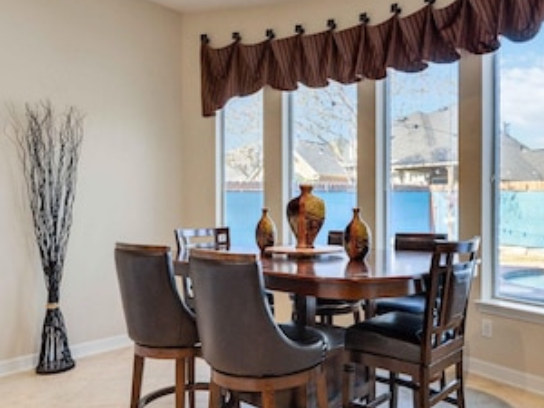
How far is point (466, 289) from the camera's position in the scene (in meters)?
1.96

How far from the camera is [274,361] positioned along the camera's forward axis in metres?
1.77

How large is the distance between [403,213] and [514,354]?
127 cm

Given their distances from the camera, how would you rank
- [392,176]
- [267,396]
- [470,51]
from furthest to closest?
[392,176] > [470,51] > [267,396]

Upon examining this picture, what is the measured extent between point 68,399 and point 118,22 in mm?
2827

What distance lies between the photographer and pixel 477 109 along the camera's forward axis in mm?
2968

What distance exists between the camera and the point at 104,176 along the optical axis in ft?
13.3

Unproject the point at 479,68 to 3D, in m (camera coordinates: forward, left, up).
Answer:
(2.97, -1.34, 0.88)

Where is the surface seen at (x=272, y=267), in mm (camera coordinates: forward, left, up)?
(2160, -21, -281)

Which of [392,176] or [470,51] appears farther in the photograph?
[392,176]

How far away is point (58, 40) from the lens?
3851mm

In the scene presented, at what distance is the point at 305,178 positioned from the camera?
4146 millimetres

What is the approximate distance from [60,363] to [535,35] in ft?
12.1

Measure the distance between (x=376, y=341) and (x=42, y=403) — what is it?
2.05 metres

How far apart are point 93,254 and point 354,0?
2.81 meters

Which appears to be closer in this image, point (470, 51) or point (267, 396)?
point (267, 396)

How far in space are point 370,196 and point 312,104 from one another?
0.99 m

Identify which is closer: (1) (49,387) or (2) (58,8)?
(1) (49,387)

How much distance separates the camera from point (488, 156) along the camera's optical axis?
9.73 ft

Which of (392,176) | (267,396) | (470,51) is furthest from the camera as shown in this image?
(392,176)

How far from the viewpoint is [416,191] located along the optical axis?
348 cm

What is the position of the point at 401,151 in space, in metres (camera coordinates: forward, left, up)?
(3.56, -0.99, 0.40)

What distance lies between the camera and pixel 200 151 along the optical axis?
14.8ft
